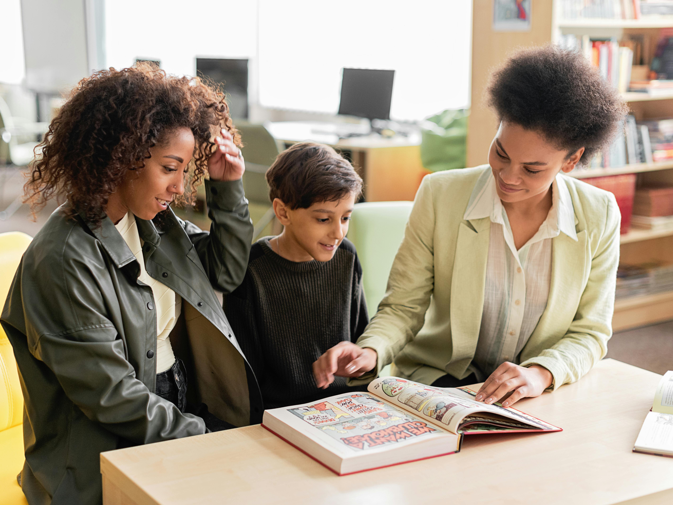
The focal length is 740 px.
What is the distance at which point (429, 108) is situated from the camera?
17.0 ft

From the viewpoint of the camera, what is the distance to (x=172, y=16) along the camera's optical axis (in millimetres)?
7435

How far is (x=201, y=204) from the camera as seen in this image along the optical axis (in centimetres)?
499

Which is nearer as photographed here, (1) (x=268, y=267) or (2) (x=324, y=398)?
(2) (x=324, y=398)

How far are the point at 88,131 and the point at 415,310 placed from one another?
0.81 metres

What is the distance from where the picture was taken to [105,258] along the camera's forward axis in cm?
125

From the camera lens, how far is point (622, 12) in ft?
11.7

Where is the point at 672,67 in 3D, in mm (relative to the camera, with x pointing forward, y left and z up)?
(3748, -1694, 933)

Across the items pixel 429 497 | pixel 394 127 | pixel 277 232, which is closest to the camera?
pixel 429 497

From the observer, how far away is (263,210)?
429 cm

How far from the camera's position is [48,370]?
1.23 meters

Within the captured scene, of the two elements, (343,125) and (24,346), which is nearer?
(24,346)

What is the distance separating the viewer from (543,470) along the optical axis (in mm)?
1068

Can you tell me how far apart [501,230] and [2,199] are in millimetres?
6345

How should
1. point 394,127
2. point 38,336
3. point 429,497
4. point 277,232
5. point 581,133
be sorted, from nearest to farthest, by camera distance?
point 429,497
point 38,336
point 581,133
point 277,232
point 394,127

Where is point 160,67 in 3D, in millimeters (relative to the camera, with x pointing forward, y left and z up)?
(1371, 327, 343)

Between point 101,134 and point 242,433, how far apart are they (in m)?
0.55

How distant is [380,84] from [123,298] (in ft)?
11.8

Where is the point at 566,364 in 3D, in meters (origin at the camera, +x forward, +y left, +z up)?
(1.41, -0.44, -0.21)

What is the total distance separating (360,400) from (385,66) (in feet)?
15.0

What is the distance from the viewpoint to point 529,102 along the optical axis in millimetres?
1445

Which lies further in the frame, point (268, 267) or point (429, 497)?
point (268, 267)

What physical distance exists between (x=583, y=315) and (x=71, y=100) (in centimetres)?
110
